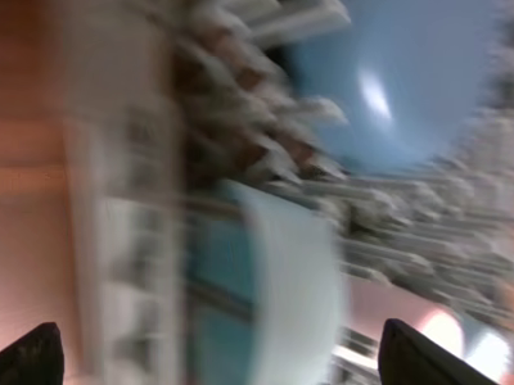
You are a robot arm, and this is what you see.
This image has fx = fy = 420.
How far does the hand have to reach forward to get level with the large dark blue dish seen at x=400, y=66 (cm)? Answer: 18.9 centimeters
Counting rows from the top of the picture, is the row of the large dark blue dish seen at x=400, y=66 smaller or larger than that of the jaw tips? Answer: smaller
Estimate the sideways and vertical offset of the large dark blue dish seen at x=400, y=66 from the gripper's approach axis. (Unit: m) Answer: right 0.104 meters, up 0.043 meters
